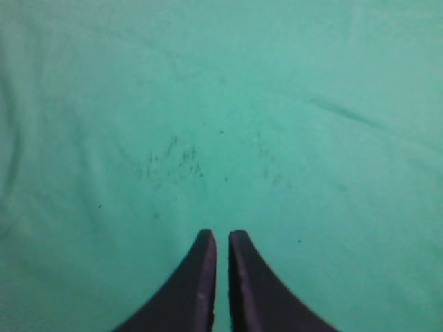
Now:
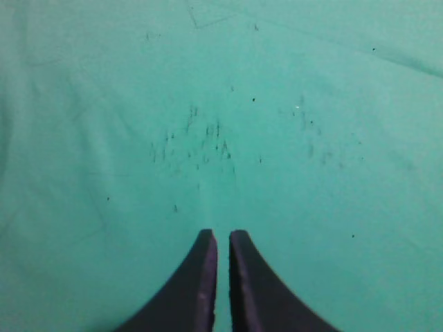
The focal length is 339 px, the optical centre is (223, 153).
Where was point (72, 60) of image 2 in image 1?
[78, 97]
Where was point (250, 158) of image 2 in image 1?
[218, 177]
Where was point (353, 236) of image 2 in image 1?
[299, 241]
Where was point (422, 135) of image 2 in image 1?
[350, 163]
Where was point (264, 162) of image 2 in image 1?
[229, 181]
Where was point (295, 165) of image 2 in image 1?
[254, 184]
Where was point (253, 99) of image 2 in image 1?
[221, 133]
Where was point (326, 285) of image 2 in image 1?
hidden
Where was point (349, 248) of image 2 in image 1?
[296, 250]
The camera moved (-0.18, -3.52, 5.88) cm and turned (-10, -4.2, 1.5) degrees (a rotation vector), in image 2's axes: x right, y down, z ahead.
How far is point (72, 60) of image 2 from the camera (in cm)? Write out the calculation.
In image 1: (78, 97)
Lens distortion: small
Without the rotation = (78, 97) rotated by (10, 4.2, -1.5) degrees = (99, 40)
Shift in x = 99 - 72 = 27 px
Pixels from centre = 99 - 223 = -124 px
Depth = (focal length · move right - pixels from centre · move ahead) / shift = (339 · (-0.18) - (-124) · 5.88) / 27 = (-61.02 - (-729.12)) / 27 = 668.1 / 27 = 24.7 cm
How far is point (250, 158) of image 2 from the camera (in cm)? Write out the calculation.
In image 1: (218, 177)
Lens distortion: small
Without the rotation = (218, 177) rotated by (10, 4.2, -1.5) degrees = (243, 117)
Shift in y = 117 - 158 = -41 px
Pixels from centre = 117 - 153 = -36 px
Depth = (focal length · move down - pixels from centre · move ahead) / shift = (339 · (-3.52) - (-36) · 5.88) / (-41) = (-1193.28 - (-211.68)) / (-41) = -981.6 / (-41) = 23.9 cm
